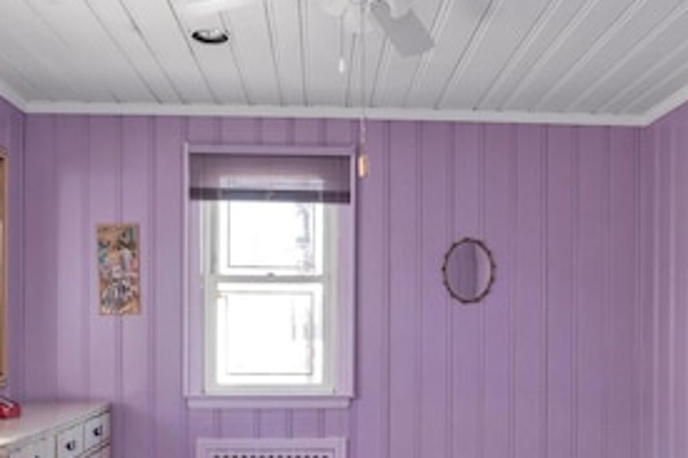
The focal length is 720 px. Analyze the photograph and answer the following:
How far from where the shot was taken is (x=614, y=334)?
4177 millimetres

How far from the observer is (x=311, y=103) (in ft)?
13.6

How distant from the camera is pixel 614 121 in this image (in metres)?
4.33

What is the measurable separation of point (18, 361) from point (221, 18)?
7.41 feet

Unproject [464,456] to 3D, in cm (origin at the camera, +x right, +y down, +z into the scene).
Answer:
(70, 132, 402)

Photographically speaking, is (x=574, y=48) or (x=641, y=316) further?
(x=641, y=316)

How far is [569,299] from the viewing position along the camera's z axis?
4183mm

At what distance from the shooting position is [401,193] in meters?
4.23

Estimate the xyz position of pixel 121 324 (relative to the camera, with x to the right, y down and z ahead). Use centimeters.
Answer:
(-126, 55, 405)

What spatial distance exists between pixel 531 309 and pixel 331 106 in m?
1.63

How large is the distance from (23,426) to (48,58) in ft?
5.62

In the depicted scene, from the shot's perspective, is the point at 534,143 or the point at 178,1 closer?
the point at 178,1

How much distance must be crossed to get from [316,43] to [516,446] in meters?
2.46

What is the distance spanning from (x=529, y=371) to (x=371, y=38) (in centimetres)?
209

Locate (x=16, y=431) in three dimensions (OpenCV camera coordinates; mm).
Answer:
(-1293, 806, 2776)

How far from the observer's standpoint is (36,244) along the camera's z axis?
4077 millimetres

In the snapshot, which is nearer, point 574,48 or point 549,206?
point 574,48

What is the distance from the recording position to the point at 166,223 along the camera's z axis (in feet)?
13.6

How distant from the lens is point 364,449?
4007mm

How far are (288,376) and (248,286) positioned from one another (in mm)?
576

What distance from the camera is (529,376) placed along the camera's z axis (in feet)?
13.4
